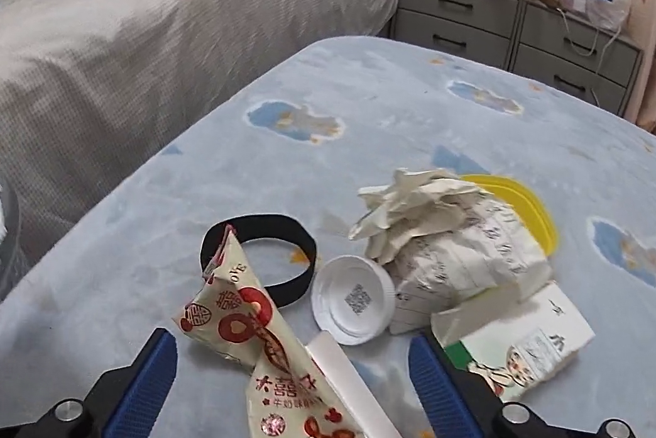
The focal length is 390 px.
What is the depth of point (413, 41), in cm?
128.1
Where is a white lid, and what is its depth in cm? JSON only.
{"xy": [351, 291], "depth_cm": 17.8}
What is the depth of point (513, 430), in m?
0.063
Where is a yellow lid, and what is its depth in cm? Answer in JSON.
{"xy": [526, 203], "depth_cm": 22.4}
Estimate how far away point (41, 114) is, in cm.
39.4
